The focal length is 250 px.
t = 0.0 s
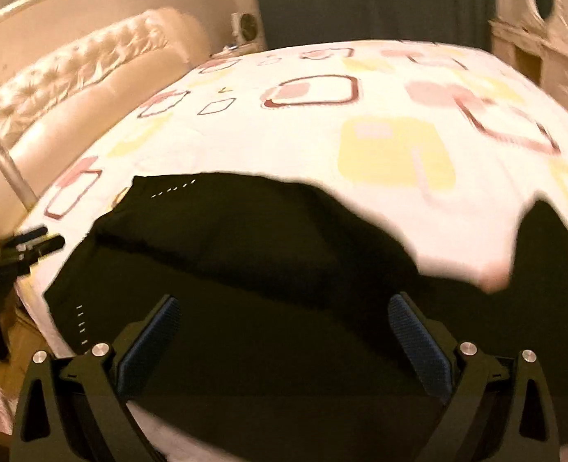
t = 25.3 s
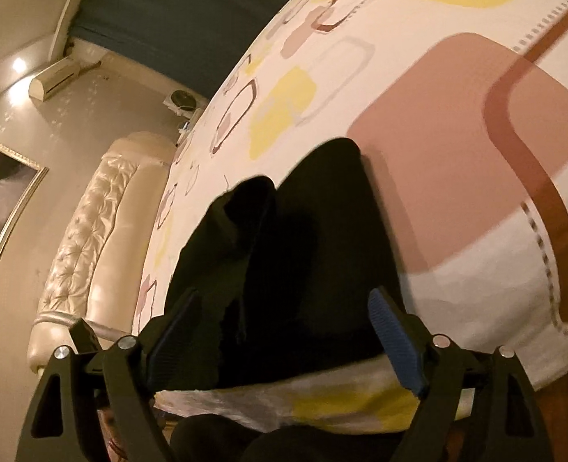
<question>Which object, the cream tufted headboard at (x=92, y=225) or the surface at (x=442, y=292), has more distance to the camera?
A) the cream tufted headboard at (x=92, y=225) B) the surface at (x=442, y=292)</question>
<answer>A</answer>
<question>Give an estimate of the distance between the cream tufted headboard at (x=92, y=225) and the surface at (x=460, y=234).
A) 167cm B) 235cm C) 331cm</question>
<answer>A</answer>
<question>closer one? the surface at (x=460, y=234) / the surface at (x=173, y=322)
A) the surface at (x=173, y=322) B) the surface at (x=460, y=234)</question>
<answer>A</answer>
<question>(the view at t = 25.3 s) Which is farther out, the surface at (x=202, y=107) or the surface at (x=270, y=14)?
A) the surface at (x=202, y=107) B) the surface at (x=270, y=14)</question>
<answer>A</answer>
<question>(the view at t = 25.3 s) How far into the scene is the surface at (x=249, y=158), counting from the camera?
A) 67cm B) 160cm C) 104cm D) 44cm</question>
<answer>D</answer>
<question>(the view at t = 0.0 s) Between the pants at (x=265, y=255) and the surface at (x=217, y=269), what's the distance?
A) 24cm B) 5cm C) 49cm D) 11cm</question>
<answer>B</answer>
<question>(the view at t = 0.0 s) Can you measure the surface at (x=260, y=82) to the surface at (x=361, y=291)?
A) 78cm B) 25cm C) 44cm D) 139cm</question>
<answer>A</answer>
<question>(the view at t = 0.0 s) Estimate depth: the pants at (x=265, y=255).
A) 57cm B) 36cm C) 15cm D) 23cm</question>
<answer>D</answer>
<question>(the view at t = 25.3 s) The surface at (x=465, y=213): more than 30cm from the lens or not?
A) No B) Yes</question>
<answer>A</answer>
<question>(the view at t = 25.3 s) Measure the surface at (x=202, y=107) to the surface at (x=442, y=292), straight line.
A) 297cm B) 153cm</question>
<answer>A</answer>
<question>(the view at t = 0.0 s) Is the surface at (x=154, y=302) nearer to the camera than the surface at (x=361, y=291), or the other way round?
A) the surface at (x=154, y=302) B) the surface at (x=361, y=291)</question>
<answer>B</answer>
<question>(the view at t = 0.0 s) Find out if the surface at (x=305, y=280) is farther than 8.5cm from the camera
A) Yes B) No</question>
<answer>A</answer>
